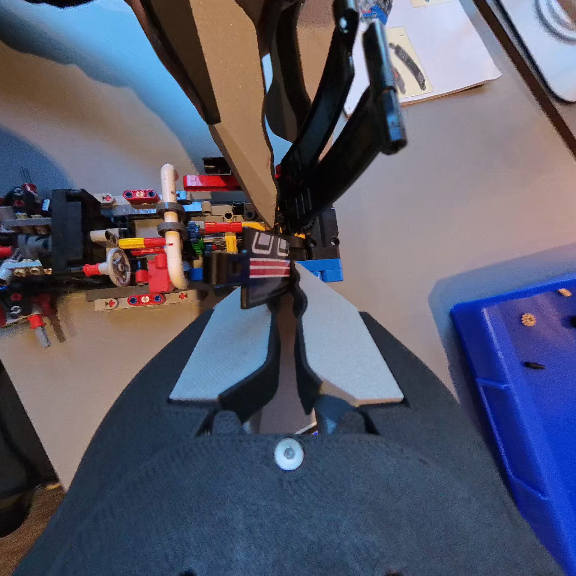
Question: Camera distance of the grey steering wheel at (x=120, y=266)? Roughly is fine.
Answer: 15 cm or so.

Question: What depth does the camera see the white curved pipe at (x=173, y=258) at? Roughly is fine.
Answer: 14 cm from the camera.

Question: For this image, determine the depth of point (x=98, y=335). Roughly is fine.
Answer: Its depth is about 18 cm.

Question: Is point (x=460, y=18) nearer the camera than point (x=200, y=47), or is it the reverse?
Answer: It looks like point (x=200, y=47) is nearer.

Question: depth from camera for point (x=463, y=184)
Roughly is fine.
Answer: Estimated at 25 cm.

Question: how much further back is point (x=63, y=184) compared to point (x=316, y=162)
Roughly is fine.
Answer: It's 8 cm farther away.

